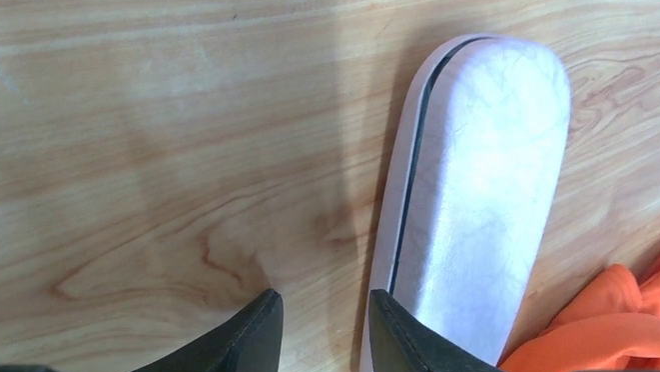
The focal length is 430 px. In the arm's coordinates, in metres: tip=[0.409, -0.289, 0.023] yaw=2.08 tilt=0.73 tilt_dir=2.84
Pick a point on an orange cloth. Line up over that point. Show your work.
Orange cloth: at (614, 333)
Spot straight below the gripper: (304, 279)
Gap right in the picture ≈ 0.187 m
Gap up in the picture ≈ -0.070 m
Picture right, in the arm's axes = (cos(yaw), sin(yaw)) = (cos(2.08), sin(2.08)) = (-0.487, 0.873)
Picture up, in the arm's axes = (-sin(yaw), cos(yaw)) = (-0.873, -0.487)
Move = gap right · picture right + gap up · picture up = 0.187 · (-0.487, 0.873) + (-0.070) · (-0.873, -0.487) = (-0.030, 0.197) m
Target = tip + move = (0.409, -0.289) + (-0.030, 0.197) = (0.379, -0.092) m
Length of the move = √((-0.030)² + 0.197²) = 0.199 m
Lined up before moving (within 0.02 m)? 0.199 ≥ 0.02, so no
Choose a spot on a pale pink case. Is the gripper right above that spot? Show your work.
Pale pink case: at (479, 146)
Spot straight below the gripper: (304, 279)
Gap right in the picture ≈ 0.042 m
Gap up in the picture ≈ 0.050 m
Picture right, in the arm's axes = (cos(yaw), sin(yaw)) = (cos(2.08), sin(2.08)) = (-0.487, 0.873)
Picture up, in the arm's axes = (-sin(yaw), cos(yaw)) = (-0.873, -0.487)
Move = gap right · picture right + gap up · picture up = 0.042 · (-0.487, 0.873) + 0.050 · (-0.873, -0.487) = (-0.064, 0.012) m
Target = tip + move = (0.409, -0.289) + (-0.064, 0.012) = (0.345, -0.277) m
Length of the move = √((-0.064)² + 0.012²) = 0.065 m
Lined up (within 0.02 m)? 0.065 ≥ 0.02, so no
